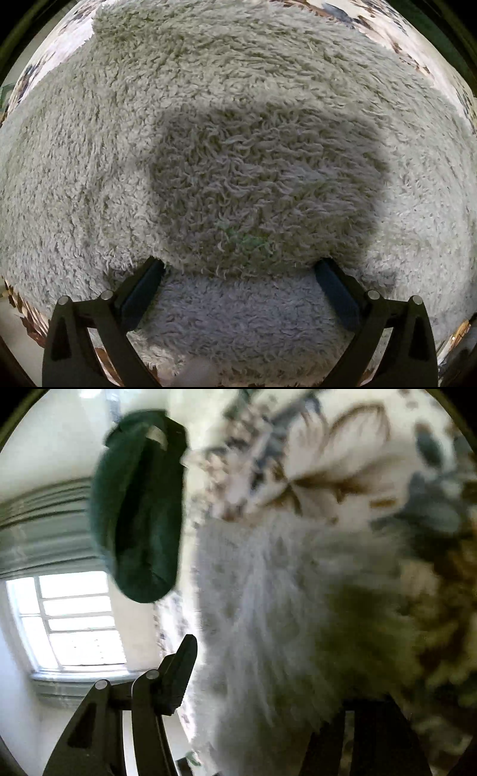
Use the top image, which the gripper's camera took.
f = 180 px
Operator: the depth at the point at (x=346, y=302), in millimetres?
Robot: 64 mm
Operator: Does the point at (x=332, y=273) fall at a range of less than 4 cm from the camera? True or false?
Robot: false
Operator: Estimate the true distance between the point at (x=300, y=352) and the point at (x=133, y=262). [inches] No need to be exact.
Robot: 5 in
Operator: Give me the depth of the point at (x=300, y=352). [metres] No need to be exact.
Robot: 0.07 m
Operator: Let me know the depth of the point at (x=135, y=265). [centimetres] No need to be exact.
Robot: 10 cm
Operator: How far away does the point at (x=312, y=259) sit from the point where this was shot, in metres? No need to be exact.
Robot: 0.10 m
